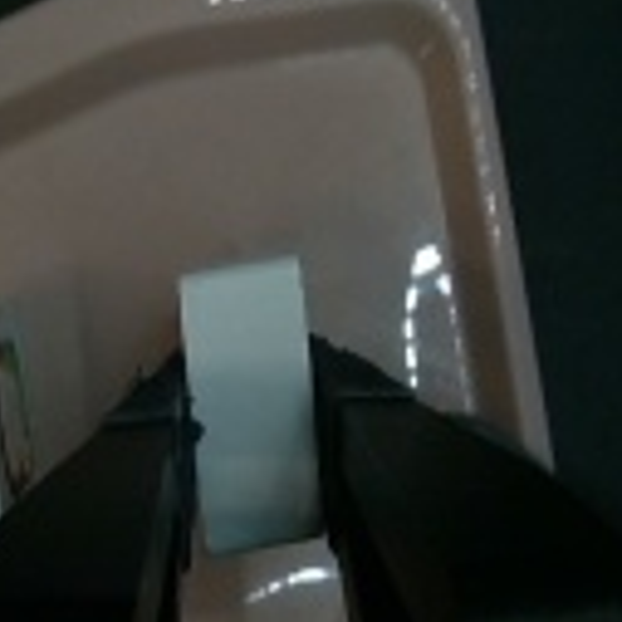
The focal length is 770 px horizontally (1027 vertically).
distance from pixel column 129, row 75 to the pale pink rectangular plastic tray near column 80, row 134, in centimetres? 1.5 centimetres
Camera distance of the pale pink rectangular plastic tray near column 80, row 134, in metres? 0.167 metres
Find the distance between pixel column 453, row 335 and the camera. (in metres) 0.185 metres
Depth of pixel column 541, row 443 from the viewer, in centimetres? 18.5 centimetres
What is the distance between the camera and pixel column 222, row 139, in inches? 6.8 inches
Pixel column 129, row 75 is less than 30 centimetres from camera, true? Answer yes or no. yes
